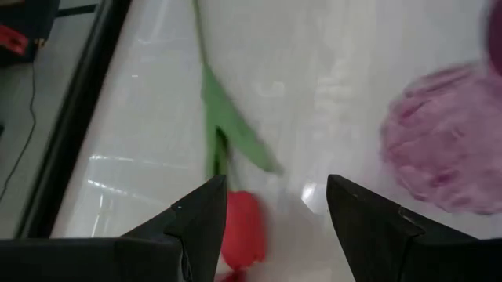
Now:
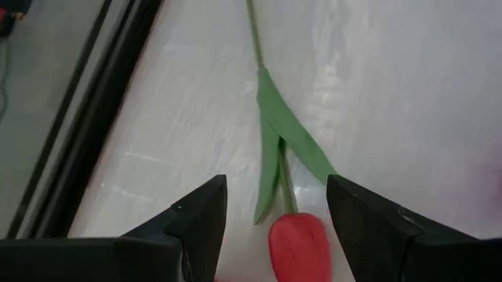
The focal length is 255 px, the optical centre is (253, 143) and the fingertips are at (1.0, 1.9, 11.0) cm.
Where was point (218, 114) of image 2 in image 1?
[175, 114]
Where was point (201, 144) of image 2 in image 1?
[160, 139]
